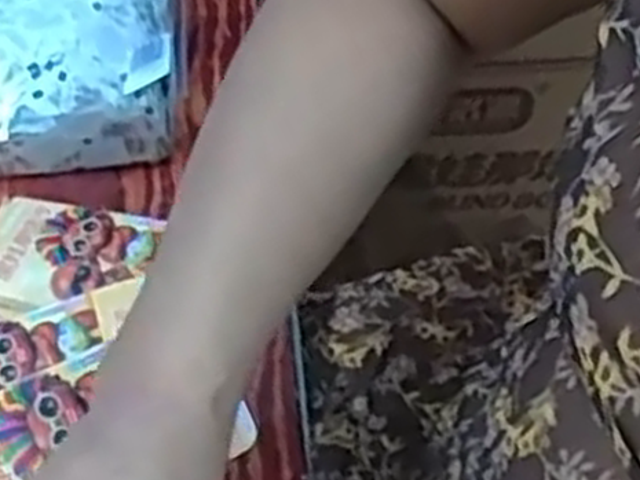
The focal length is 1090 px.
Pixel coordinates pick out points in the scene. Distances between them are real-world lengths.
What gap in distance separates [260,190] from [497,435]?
0.145m

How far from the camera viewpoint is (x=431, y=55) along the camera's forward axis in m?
0.395

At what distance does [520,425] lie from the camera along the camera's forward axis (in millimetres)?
421

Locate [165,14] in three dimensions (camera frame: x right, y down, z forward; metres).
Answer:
(-0.089, -0.130, 0.621)

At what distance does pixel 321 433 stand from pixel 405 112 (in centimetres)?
23.0

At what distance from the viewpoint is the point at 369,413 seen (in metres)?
0.561

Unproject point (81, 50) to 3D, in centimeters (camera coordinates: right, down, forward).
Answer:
(-13.3, -10.7, 60.2)

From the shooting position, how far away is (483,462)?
1.457 ft

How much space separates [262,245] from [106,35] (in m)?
0.287

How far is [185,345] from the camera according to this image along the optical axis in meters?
0.353

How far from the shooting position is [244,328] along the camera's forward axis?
0.362 m

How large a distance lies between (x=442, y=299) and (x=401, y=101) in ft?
0.670

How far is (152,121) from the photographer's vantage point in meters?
0.581

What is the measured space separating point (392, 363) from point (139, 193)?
0.168m

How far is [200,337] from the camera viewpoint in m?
0.353

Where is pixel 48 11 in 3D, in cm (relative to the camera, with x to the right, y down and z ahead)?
(-15.5, -13.1, 61.2)

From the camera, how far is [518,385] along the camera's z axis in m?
0.433

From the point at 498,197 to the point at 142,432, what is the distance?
28.31 inches
